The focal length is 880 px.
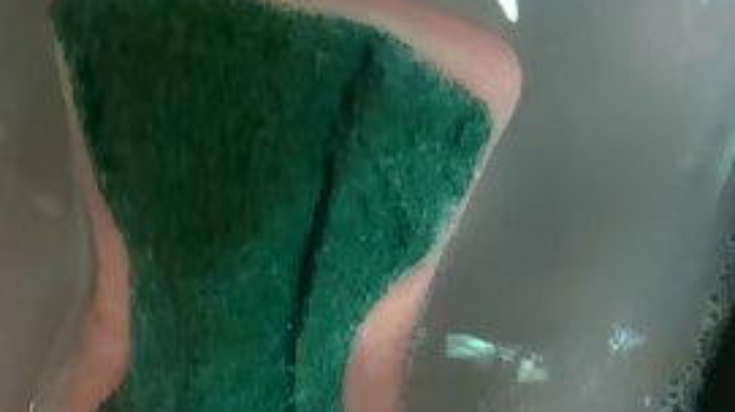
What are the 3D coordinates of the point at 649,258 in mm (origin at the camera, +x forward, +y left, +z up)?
(122, -38, -7)

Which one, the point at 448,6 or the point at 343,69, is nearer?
the point at 343,69

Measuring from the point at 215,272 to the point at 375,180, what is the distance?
20 millimetres

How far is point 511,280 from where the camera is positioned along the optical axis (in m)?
0.122

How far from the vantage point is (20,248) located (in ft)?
0.388

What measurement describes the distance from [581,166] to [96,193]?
62mm

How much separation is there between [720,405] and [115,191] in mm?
86

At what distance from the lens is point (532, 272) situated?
122 mm

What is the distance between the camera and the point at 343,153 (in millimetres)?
92

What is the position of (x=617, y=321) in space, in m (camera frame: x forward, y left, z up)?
(0.124, -0.035, -0.016)

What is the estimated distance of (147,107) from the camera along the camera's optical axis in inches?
3.58

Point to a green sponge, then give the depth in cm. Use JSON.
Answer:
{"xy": [259, 337], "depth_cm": 9.6}

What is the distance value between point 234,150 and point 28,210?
0.135 feet

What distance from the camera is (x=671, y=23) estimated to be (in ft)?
0.367

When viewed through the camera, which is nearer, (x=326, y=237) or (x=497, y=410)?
(x=326, y=237)

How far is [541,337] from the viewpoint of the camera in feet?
0.409

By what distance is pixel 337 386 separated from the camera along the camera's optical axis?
0.327 feet
